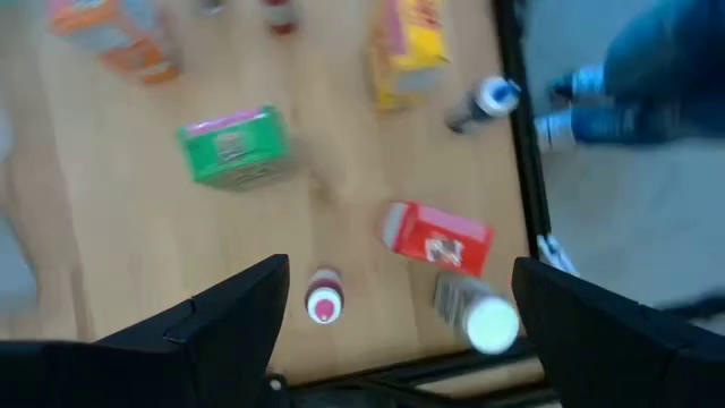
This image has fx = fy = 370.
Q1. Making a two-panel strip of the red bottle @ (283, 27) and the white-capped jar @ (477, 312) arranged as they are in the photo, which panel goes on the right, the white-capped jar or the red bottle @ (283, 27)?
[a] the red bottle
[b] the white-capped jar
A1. b

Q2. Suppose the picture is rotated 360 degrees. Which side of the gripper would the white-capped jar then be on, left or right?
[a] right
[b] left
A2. a

